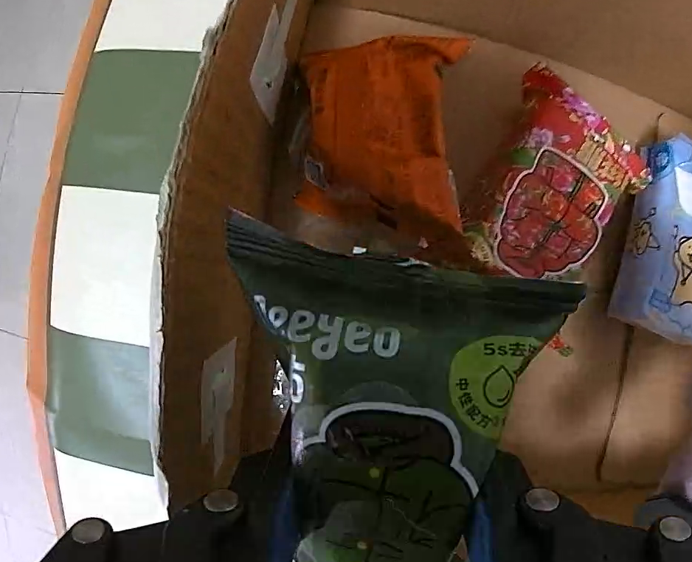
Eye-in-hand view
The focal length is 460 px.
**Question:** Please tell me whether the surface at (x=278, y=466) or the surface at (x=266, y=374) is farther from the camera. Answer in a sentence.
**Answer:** From the camera's viewpoint, the farther of the surface at (x=278, y=466) and the surface at (x=266, y=374) is the surface at (x=266, y=374).

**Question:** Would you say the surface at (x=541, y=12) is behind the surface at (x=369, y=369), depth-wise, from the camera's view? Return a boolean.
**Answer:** true

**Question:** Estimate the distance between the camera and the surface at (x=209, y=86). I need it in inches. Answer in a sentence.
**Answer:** The z-distance from the camera to the surface at (x=209, y=86) is 4.0 inches.

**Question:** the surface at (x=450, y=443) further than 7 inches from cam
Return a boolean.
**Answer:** false

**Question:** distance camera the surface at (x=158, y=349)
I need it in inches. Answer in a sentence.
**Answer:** The picture puts the surface at (x=158, y=349) at a depth of 4.0 inches.

